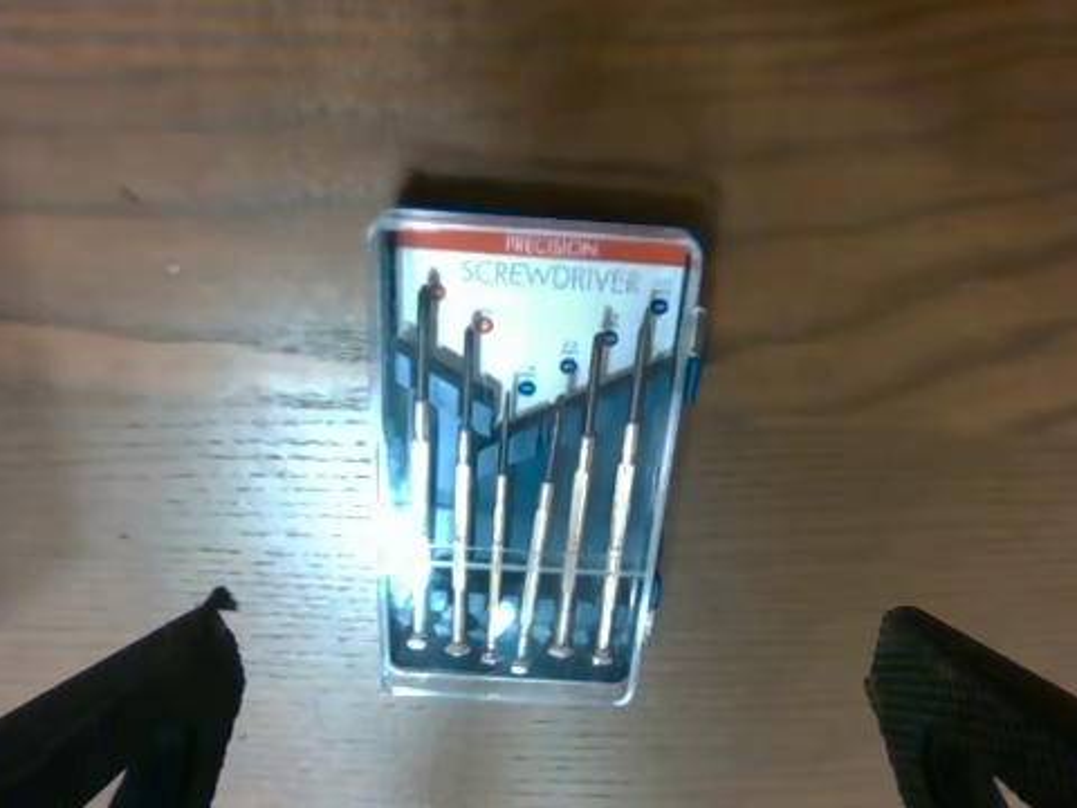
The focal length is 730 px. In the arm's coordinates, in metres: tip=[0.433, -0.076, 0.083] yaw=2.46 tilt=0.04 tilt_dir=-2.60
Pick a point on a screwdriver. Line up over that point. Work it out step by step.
Screwdriver: pixel (553, 438)
Where the gripper would land: (546, 405)
Offset right in the image ≈ 0.002 m
Offset up in the image ≈ -0.009 m
Image right, in the arm's axes = (cos(yaw), sin(yaw)) = (cos(2.46), sin(2.46)) = (-0.777, 0.630)
Image up, in the arm's axes = (-sin(yaw), cos(yaw)) = (-0.630, -0.777)
Move = offset right × image right + offset up × image up = 0.002 × (-0.777, 0.630) + (-0.009) × (-0.630, -0.777) = (0.004, 0.008) m
Target = tip + move = (0.433, -0.076) + (0.004, 0.008) = (0.437, -0.068) m
Length of the move = √(0.004² + 0.008²) = 0.009 m
Lined up before the move (within 0.02 m)? 0.009 < 0.02, so yes
